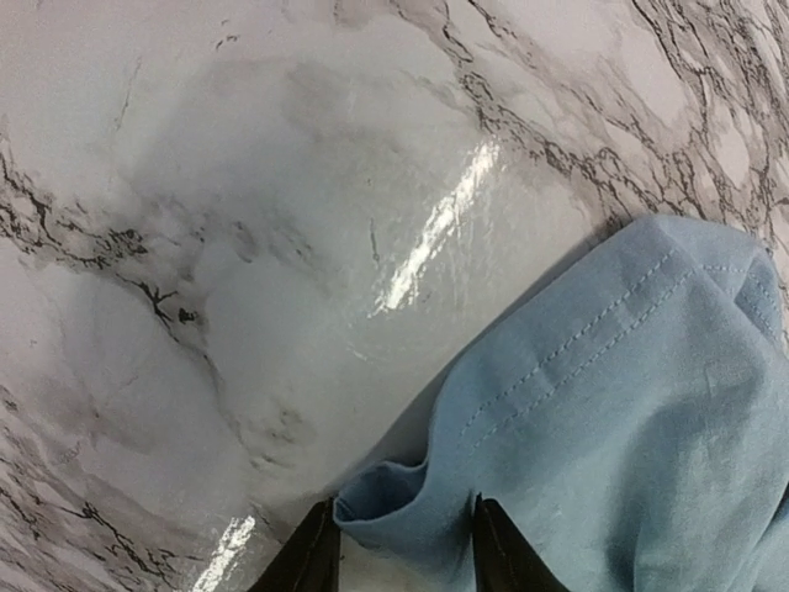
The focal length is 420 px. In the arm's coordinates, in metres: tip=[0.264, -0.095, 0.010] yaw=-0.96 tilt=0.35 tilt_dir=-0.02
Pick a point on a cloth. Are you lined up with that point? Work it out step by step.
Cloth: at (618, 412)
Spot straight below the gripper: (406, 520)
Error right in the picture ≈ 0.052 m
Error up in the picture ≈ 0.024 m
Picture right, in the arm's axes = (cos(yaw), sin(yaw)) = (cos(-0.96), sin(-0.96)) = (0.574, -0.819)
Picture up, in the arm's axes = (-sin(yaw), cos(yaw)) = (0.819, 0.574)
Move = error right · picture right + error up · picture up = 0.052 · (0.574, -0.819) + 0.024 · (0.819, 0.574) = (0.050, -0.029) m
Target = tip + move = (0.264, -0.095) + (0.050, -0.029) = (0.314, -0.124) m
Distance to move = √(0.050² + (-0.029)²) = 0.058 m
Lined up (within 0.02 m)? 0.058 ≥ 0.02, so no
